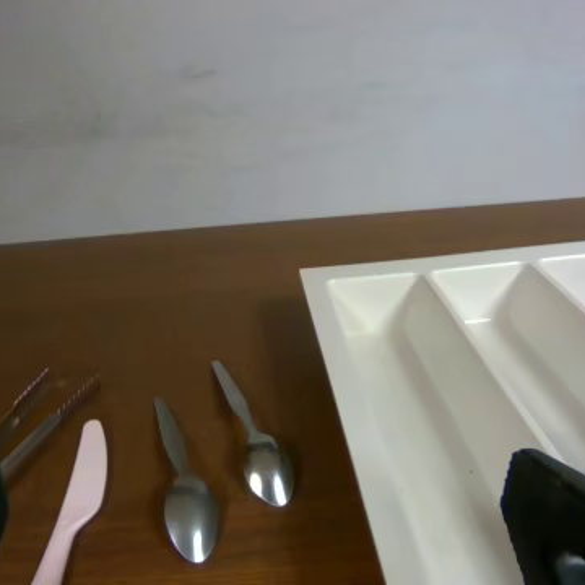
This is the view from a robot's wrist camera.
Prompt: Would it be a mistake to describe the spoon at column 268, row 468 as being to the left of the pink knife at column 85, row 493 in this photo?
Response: yes

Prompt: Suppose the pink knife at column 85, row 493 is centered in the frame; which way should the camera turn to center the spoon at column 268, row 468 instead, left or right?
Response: right

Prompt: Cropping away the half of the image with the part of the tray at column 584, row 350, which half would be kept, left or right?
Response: left

